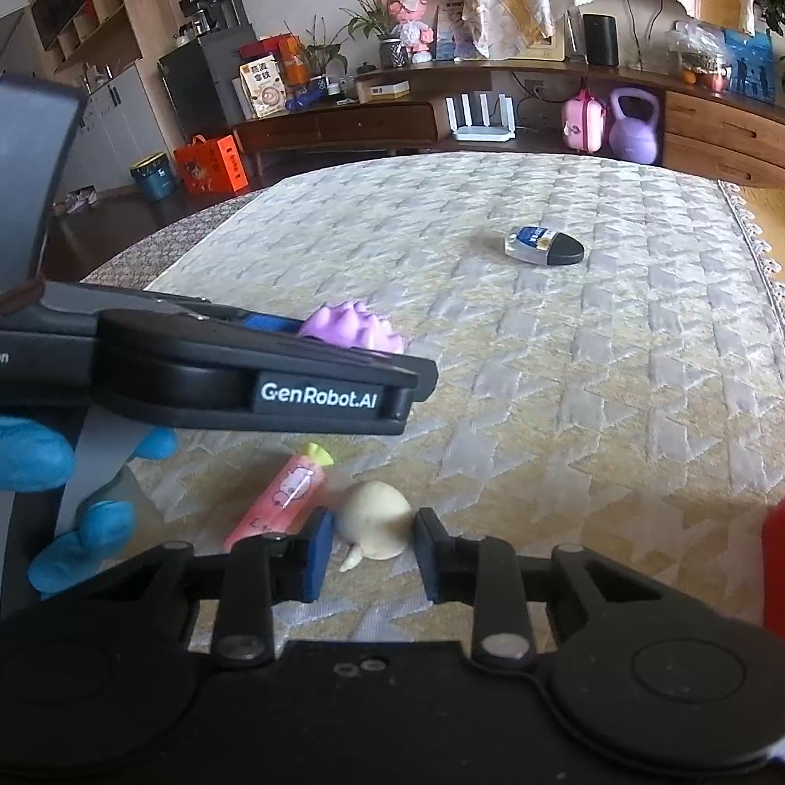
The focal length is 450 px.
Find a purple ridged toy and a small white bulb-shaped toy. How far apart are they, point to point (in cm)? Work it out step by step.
Purple ridged toy: pixel (345, 325), depth ≈ 19.0 cm
Small white bulb-shaped toy: pixel (375, 516), depth ≈ 14.0 cm
Difference in the image plane ≈ 7.1 cm
Depth difference = 19.0 - 14.0 = 5.0 cm
Distance = sqrt(difference in the image plane^2 + depth difference^2) = sqrt(7.1^2 + 5.0^2) = 8.7 cm
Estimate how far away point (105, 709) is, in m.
0.038
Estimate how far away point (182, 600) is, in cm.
7.3
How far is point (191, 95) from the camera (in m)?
1.883
